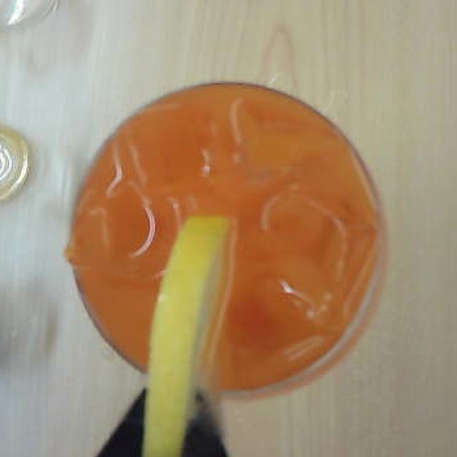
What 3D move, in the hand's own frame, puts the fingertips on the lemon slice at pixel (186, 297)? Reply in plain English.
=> The move that takes the tool tip to the lemon slice, in its own frame, is 0.3 cm right, 1.8 cm up and 0.7 cm forward.
